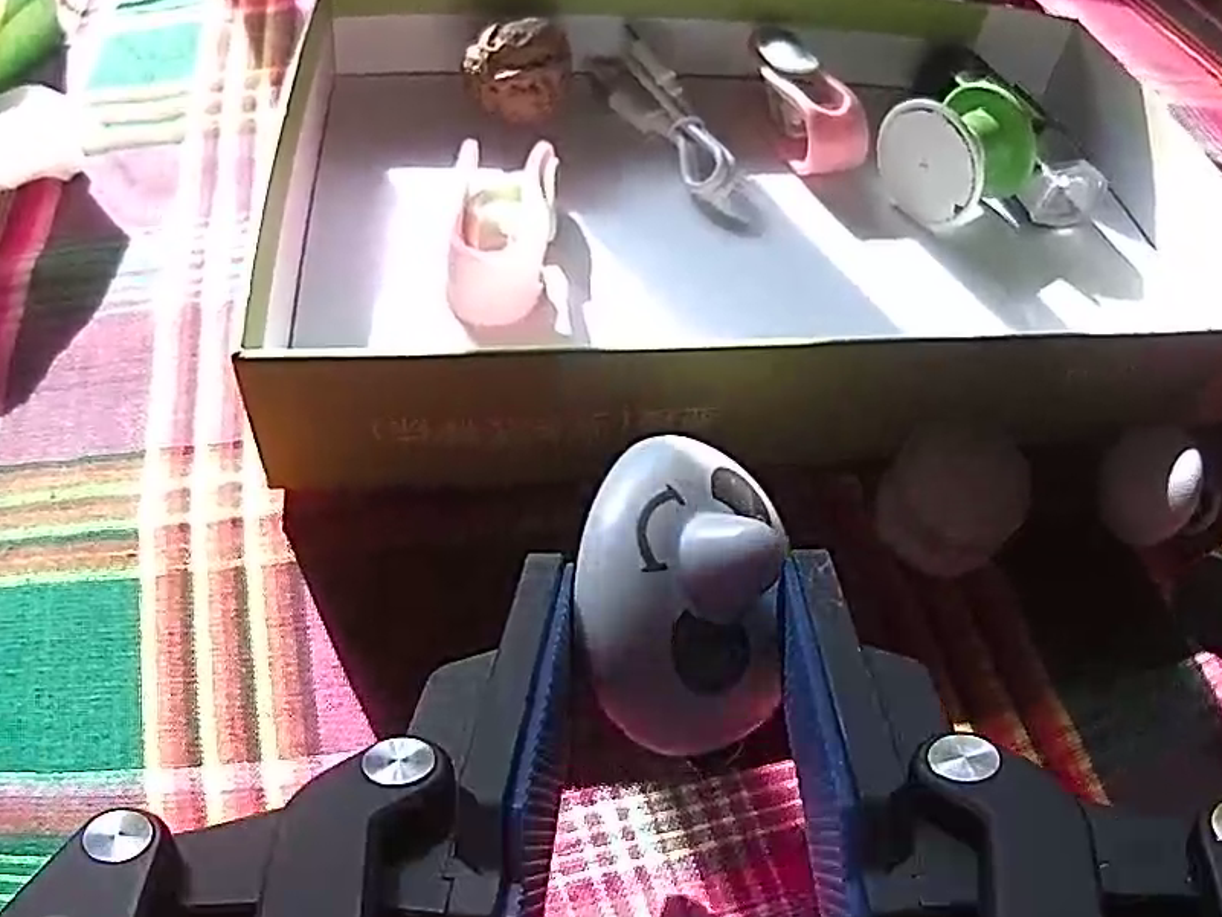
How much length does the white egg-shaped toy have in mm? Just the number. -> 43
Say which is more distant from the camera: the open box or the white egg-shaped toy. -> open box
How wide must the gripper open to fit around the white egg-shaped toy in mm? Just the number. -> 24
